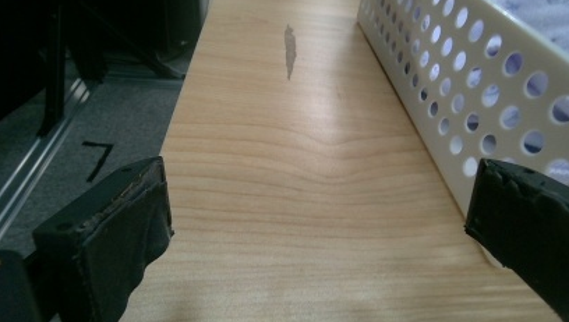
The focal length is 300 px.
Query: Is the perforated white basket seen at column 481, row 101 less than 7 inches away from where the picture was taken? Write 1 for yes and 0 for no.
Result: 1
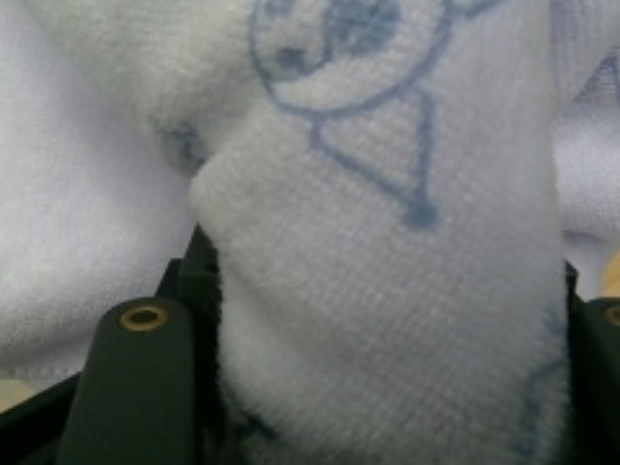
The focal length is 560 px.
Query: Is point column 474, row 430 less than 4 inches away from where the picture was taken? Write 1 for yes and 0 for no.
Result: 1
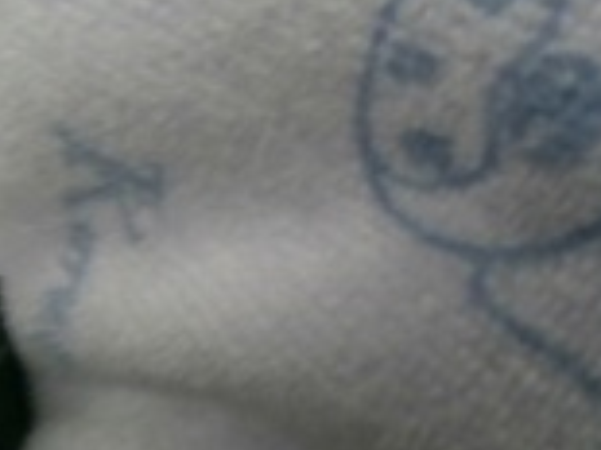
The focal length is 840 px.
Query: Is the cloth seen at column 502, row 339 less than 3.9 inches away from where the picture was taken? Write 1 for yes and 0 for no.
Result: 1
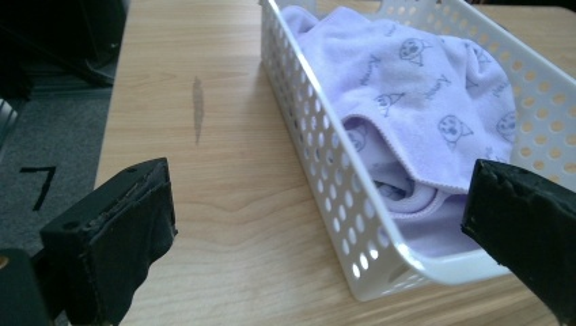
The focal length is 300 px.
Query: Is the crumpled lilac cloth seen at column 420, row 87 less than 6 inches away from where the picture was taken? Write 1 for yes and 0 for no.
Result: 0
